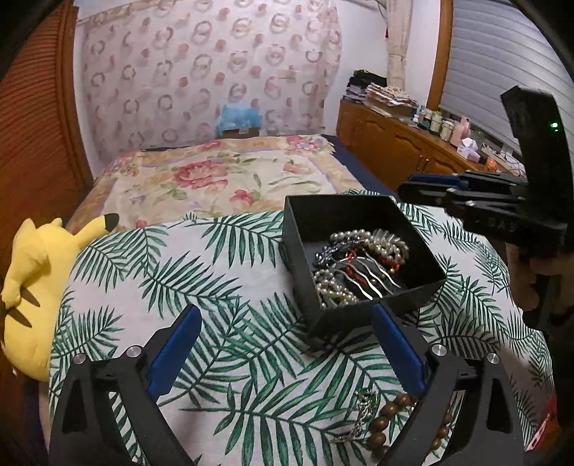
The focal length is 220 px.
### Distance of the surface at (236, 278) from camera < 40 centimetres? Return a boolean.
true

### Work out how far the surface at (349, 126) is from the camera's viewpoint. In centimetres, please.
That's 183.0 centimetres.

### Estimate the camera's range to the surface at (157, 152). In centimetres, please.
I'd estimate 106.0 centimetres.

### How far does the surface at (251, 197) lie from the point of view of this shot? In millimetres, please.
Around 804 millimetres.

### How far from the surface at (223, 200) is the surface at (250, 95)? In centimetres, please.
Somewhere around 140.8 centimetres.

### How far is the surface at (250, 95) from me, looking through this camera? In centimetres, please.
About 160.3 centimetres.

